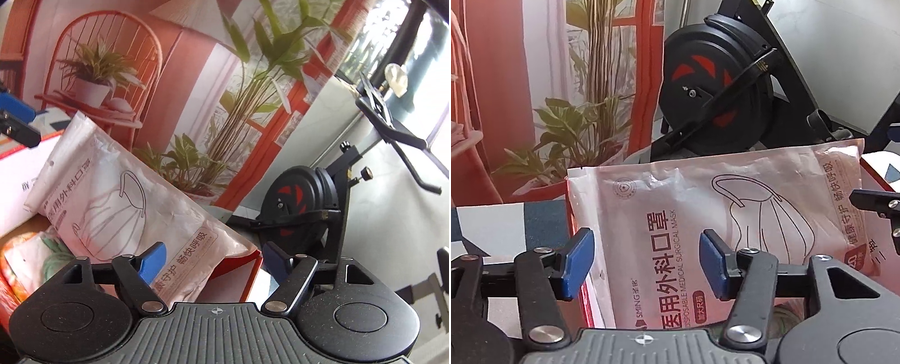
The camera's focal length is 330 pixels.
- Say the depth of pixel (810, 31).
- 104.8 centimetres
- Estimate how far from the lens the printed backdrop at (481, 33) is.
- 46.0 centimetres
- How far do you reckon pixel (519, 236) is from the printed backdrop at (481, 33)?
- 36.3 centimetres
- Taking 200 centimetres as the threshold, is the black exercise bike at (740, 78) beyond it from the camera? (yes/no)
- no
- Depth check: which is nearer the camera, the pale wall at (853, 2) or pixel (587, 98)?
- pixel (587, 98)
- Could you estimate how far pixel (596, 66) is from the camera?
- 69.4 centimetres
